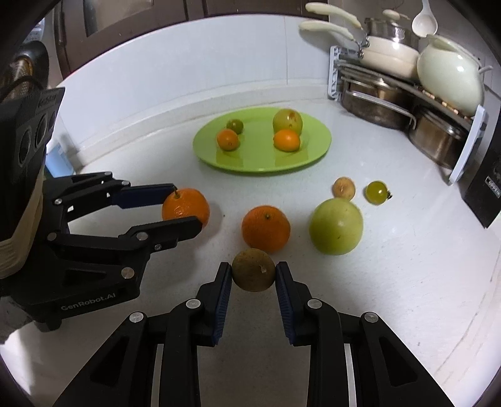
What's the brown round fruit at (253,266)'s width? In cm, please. Approx. 2.5 cm
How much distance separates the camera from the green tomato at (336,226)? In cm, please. Approx. 13.9 cm
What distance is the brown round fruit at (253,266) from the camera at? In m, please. Approx. 0.109 m
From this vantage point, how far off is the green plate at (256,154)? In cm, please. Approx. 26.4 cm
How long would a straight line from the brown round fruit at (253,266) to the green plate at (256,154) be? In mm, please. Approx. 193 mm
